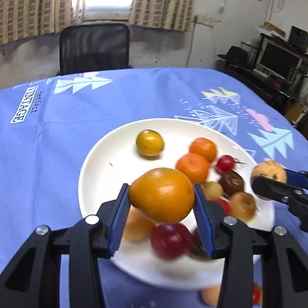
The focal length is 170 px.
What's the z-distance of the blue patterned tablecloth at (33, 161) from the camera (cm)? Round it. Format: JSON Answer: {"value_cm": 22}
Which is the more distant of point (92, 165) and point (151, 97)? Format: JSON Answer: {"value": "point (151, 97)"}
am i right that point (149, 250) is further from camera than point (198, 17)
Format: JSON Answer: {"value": false}
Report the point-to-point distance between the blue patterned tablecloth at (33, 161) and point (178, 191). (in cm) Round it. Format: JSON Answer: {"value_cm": 24}
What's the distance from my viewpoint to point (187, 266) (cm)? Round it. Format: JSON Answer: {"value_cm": 15}
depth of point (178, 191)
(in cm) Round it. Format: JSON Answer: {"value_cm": 10}
